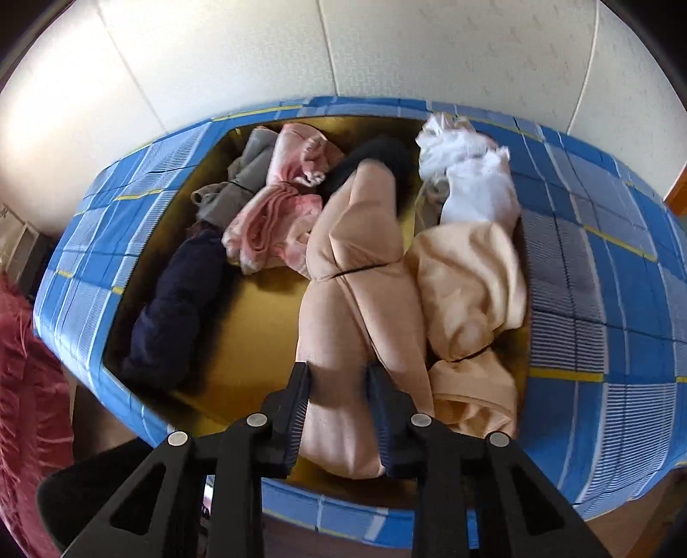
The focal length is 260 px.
The depth offset of the spot at pixel (205,362) relative to the spot at pixel (398,350) is 7.7 cm.
The z-distance from the camera to the spot at pixel (220,212) is 20.8 cm.
The spot at pixel (246,191) appears at a camera distance of 22.4 cm.
In this image, the depth of the spot at pixel (278,378) is roughly 17.6 cm.
Measured from the camera, the spot at pixel (232,101) is 35.5 cm away.
The camera depth at the spot at pixel (271,238) is 18.9 cm.
The direct distance between the spot at pixel (232,101) and the spot at pixel (246,191) works out to 30.8 cm.
